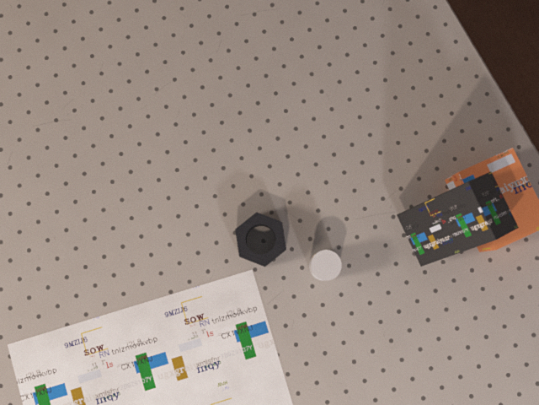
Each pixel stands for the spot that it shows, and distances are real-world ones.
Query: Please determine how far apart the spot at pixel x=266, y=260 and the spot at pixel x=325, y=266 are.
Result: Approx. 48 millimeters
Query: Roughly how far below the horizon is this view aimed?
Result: Approx. 84°
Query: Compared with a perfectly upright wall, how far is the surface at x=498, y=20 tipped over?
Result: Approx. 0°
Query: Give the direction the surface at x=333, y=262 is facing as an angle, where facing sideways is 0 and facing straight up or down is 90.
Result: Approx. 90°
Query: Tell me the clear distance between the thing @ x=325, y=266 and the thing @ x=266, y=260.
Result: Approx. 22 millimeters
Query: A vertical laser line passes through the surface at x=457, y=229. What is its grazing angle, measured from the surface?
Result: Approx. 33°
